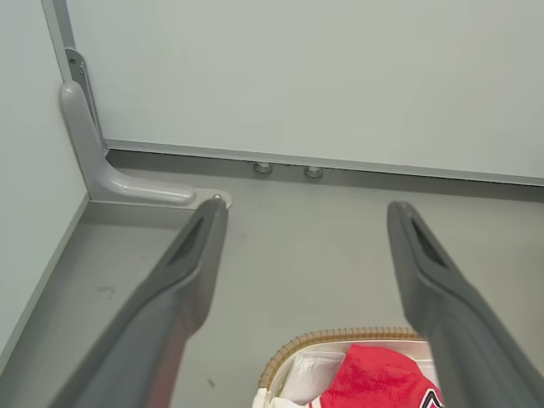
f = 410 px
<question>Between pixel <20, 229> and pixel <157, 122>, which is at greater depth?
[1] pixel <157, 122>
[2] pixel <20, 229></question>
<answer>1</answer>
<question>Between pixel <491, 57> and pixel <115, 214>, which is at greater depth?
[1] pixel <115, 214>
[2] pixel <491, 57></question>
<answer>1</answer>
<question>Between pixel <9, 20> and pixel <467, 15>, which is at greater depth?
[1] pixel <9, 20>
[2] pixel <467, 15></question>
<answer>2</answer>
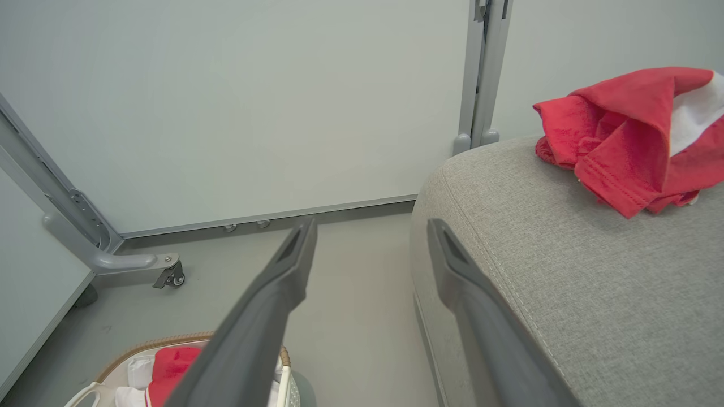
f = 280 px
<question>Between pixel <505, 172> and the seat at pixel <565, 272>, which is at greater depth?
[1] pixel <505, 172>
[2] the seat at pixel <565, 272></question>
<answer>1</answer>
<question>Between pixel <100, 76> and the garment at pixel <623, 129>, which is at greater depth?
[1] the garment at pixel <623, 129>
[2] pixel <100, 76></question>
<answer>2</answer>
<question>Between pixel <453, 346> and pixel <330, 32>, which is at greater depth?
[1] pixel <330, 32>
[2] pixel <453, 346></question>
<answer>1</answer>
